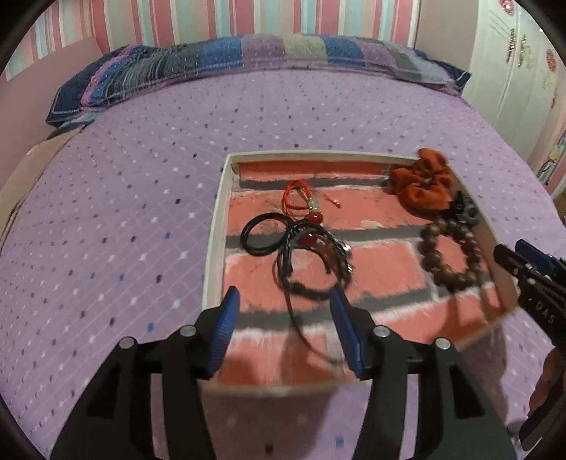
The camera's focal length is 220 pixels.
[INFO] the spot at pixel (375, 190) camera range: 260 mm
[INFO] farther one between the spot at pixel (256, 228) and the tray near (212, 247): The spot at pixel (256, 228)
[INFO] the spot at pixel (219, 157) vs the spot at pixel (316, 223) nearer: The spot at pixel (316, 223)
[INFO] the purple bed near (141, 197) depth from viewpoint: 259 mm
